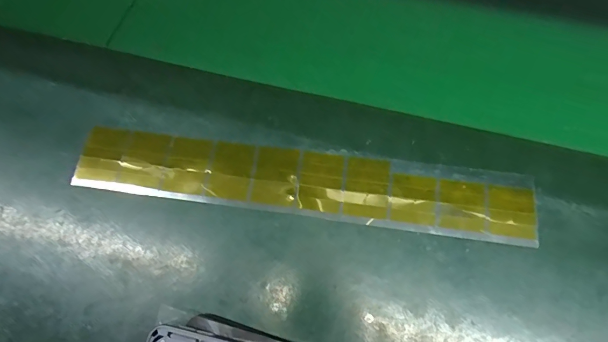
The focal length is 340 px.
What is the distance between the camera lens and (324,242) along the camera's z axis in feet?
0.741

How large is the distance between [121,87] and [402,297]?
254mm

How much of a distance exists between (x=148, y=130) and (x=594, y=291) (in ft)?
1.043

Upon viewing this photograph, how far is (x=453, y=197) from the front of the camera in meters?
0.235

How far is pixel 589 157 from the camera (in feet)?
0.785

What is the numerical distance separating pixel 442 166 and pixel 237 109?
156mm

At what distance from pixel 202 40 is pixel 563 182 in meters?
0.927

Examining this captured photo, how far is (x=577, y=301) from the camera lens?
0.211m

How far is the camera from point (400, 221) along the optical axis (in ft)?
0.759

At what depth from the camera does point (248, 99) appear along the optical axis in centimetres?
26.2

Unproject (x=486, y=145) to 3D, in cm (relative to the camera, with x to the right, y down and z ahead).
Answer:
(13.0, -1.8, 24.6)

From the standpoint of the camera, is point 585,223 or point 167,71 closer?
point 585,223

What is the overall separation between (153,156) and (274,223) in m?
0.103

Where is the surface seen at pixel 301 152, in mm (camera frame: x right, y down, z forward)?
(-2, -13, 248)

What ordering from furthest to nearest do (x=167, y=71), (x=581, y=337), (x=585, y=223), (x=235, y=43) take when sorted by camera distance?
(x=235, y=43)
(x=167, y=71)
(x=585, y=223)
(x=581, y=337)

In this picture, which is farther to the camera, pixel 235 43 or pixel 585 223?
pixel 235 43

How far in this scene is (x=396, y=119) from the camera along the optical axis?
25.7 cm

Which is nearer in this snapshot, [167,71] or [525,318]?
[525,318]

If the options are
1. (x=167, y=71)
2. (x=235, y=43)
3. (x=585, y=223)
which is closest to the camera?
(x=585, y=223)

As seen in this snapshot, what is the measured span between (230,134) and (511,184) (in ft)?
0.662

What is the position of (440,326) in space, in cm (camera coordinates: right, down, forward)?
(8.3, 9.4, 20.8)

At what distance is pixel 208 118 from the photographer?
0.262 metres

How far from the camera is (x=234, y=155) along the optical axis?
0.810 ft
